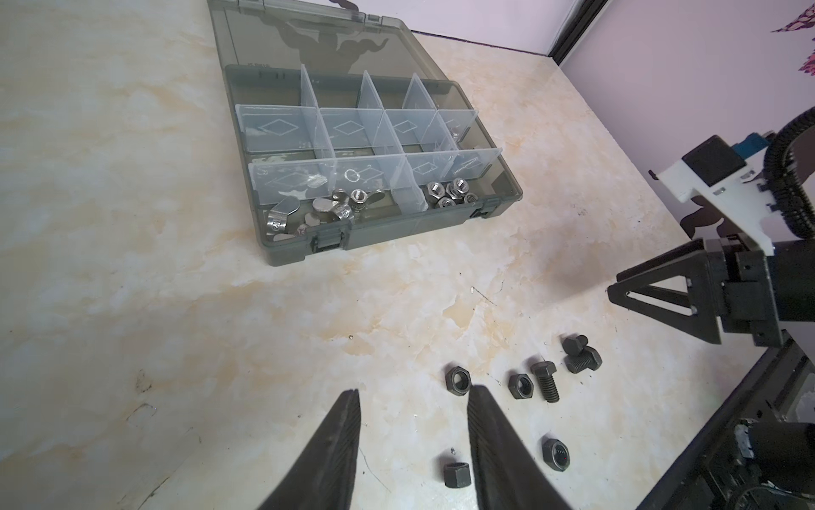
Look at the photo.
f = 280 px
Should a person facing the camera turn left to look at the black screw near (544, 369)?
yes

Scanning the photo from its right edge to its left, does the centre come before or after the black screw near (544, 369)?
after

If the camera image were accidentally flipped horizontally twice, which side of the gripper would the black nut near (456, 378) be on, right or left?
right

